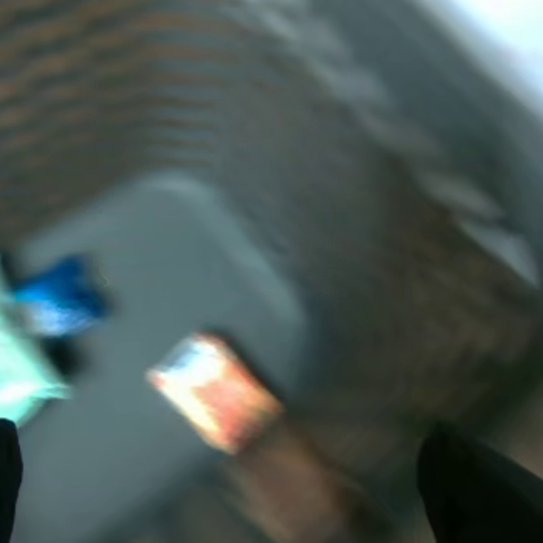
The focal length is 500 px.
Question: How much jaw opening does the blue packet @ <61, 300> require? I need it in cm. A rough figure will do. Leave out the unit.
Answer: 6

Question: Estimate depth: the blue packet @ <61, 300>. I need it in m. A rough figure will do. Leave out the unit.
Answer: 0.38

